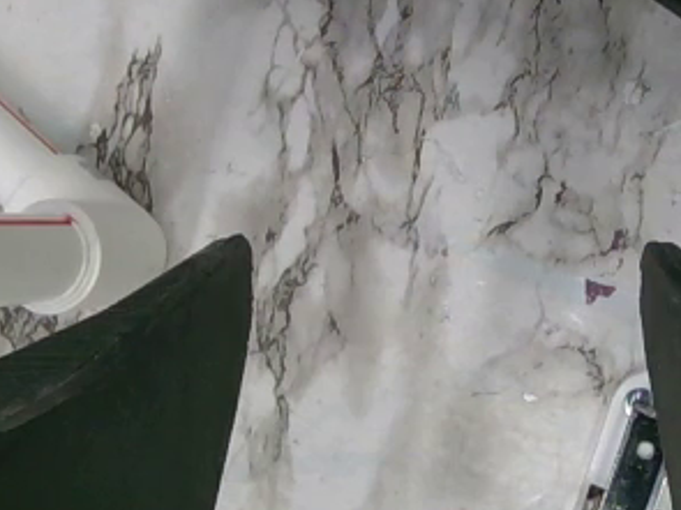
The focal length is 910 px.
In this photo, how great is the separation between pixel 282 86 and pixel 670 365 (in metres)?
0.206

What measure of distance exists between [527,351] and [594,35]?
10.0 cm

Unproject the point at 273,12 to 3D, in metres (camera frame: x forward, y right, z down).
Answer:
(0.305, -0.022, -0.082)

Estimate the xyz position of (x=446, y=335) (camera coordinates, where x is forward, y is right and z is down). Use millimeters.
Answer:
(290, 34, 25)

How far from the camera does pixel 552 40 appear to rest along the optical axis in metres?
0.273

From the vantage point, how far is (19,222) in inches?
10.25

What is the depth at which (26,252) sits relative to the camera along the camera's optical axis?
258mm

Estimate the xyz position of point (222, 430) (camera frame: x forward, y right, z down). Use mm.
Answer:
(141, -17, 25)

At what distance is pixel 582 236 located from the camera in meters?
0.273

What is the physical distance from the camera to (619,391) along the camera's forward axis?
0.271 metres

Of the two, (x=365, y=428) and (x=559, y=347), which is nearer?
(x=559, y=347)

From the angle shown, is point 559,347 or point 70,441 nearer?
point 70,441

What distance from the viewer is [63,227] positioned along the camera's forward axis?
275 mm

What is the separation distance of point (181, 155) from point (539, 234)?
0.126 metres

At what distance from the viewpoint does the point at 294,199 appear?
305 mm

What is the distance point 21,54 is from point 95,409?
0.274 metres

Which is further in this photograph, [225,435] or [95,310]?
[95,310]

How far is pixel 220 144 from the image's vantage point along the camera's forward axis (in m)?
0.314

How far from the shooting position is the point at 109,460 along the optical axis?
0.100 m

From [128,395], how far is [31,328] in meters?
0.253

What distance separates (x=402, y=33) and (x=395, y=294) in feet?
0.277

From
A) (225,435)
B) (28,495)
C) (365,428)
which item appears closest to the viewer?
(28,495)

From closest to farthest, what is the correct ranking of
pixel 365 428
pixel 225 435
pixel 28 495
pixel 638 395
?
pixel 28 495
pixel 225 435
pixel 638 395
pixel 365 428
